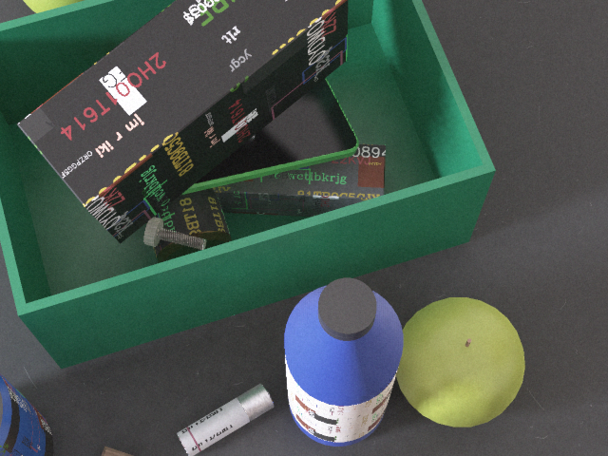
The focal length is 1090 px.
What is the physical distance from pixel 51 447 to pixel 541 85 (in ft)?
1.46

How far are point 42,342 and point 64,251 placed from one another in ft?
0.34

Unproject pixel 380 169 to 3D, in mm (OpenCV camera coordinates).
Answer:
(53, -41, 757)

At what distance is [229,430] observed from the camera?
28.19 inches

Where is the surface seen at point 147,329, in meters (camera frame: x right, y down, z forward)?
(-0.105, 0.068, 0.728)

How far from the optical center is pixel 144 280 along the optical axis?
0.65 meters

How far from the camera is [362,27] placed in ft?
2.77

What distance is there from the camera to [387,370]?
1.957 feet

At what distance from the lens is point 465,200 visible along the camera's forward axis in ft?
2.30

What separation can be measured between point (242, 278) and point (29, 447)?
16.7 cm

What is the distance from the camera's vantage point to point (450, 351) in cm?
67.0

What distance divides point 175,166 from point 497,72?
305 mm

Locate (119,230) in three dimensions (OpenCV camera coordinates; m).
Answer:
(-0.113, 0.001, 0.667)

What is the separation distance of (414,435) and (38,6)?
417mm

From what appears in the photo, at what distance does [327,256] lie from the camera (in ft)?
2.34

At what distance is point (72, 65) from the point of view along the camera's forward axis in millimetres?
769

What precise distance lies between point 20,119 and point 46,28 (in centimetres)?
11.0

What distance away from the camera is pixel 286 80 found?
0.66m
